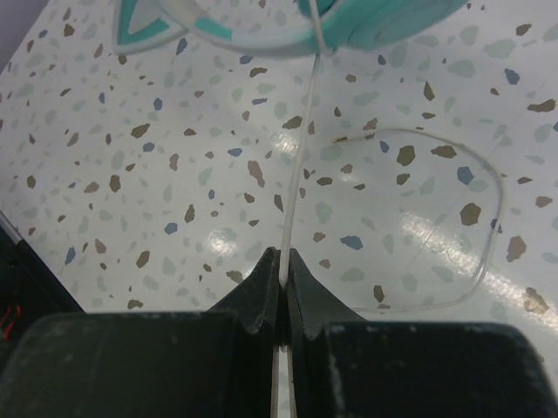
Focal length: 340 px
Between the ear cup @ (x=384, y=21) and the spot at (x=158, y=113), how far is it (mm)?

around 299 millimeters

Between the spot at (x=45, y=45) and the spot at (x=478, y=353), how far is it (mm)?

around 611 millimeters

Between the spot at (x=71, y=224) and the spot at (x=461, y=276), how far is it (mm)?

around 414 millimeters

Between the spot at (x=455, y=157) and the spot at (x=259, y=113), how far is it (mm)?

around 188 millimeters

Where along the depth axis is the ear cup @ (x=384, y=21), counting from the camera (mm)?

around 159 millimeters

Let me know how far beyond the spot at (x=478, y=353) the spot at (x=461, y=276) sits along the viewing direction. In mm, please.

around 238 millimeters

